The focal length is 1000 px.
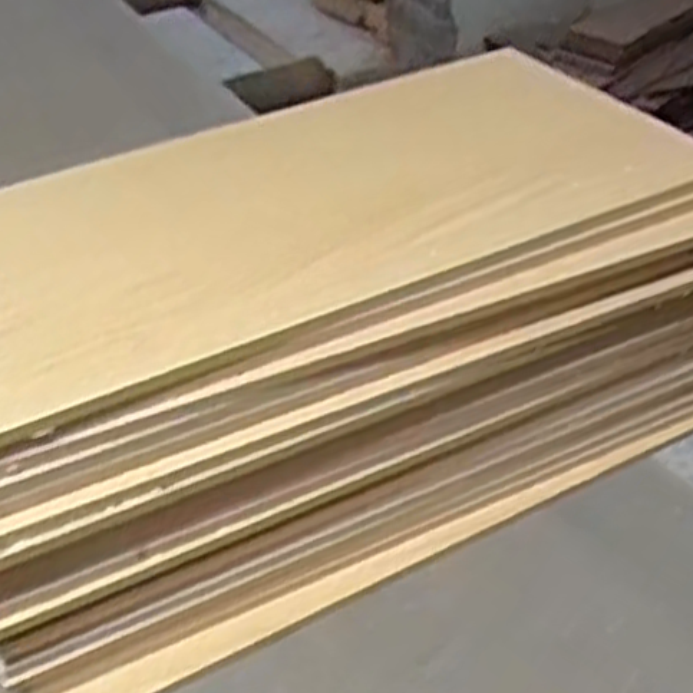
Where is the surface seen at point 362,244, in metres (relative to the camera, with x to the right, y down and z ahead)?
(0.009, -0.057, 0.566)

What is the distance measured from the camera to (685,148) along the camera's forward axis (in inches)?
25.77

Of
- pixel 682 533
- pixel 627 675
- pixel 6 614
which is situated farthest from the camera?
pixel 682 533

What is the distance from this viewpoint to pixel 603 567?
23.49 inches

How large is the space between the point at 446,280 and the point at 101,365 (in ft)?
0.611

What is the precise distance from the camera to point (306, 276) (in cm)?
54.1

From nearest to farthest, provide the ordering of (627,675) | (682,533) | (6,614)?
(6,614), (627,675), (682,533)

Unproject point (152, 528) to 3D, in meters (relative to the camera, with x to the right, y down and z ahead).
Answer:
(-0.104, 0.098, 0.530)

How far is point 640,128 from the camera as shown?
672 mm

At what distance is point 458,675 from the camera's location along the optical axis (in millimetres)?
547

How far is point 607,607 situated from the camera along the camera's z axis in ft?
1.904

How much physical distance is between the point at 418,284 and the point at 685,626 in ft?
0.837

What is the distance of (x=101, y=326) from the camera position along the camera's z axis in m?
0.513

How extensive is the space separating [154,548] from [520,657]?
0.706 ft

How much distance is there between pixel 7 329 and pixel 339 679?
261 millimetres

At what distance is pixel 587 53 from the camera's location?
252.1 cm

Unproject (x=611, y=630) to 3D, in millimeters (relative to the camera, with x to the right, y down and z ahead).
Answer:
(155, 166, 571)

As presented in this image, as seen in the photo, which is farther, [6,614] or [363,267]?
[363,267]

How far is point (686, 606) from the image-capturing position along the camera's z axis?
0.577 metres

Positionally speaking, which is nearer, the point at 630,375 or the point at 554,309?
the point at 554,309

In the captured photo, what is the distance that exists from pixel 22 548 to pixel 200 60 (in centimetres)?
125.6

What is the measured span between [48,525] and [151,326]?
112mm
